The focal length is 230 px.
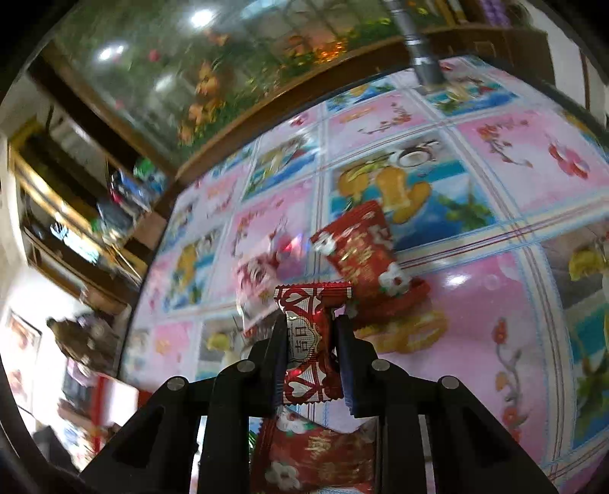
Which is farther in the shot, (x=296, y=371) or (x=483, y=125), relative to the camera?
(x=483, y=125)

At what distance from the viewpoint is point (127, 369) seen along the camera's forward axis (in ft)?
0.97

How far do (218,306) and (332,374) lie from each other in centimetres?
16.1

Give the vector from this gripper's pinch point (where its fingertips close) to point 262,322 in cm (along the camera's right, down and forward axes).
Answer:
(-3.9, 1.1, 4.9)

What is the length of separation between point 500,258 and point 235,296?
218 mm

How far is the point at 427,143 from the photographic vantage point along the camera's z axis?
182 mm

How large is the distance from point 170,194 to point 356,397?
155.1 centimetres

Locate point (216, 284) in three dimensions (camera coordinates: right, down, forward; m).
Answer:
(-0.105, 0.025, 0.246)

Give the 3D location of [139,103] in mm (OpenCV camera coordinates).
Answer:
(-985, -907, 831)

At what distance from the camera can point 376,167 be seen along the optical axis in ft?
0.67

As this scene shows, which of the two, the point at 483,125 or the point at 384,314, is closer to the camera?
the point at 384,314

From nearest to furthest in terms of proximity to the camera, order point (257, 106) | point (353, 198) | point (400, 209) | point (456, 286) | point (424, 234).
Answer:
point (456, 286) < point (424, 234) < point (400, 209) < point (353, 198) < point (257, 106)

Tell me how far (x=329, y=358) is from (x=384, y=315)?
0.04 metres

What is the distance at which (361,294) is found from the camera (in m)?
0.12

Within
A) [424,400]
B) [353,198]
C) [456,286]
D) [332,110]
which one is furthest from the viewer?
[332,110]

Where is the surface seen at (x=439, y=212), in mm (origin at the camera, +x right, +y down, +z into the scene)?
(90, -34, 143)

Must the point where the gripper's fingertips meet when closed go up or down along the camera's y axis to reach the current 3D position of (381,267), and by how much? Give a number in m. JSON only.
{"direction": "up", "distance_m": 0.033}

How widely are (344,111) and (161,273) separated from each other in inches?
16.98

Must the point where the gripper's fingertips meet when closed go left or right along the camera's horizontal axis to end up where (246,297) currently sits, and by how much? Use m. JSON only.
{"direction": "left", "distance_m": 0.050}

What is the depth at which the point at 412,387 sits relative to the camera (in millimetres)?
65

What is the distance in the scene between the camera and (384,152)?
207 mm

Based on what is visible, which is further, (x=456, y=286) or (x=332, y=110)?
(x=332, y=110)

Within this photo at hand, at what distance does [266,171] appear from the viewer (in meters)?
0.33

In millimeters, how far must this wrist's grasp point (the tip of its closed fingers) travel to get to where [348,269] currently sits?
38

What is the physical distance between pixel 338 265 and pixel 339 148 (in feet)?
0.60

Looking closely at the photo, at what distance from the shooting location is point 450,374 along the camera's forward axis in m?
0.09

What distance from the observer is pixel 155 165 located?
1.12 metres
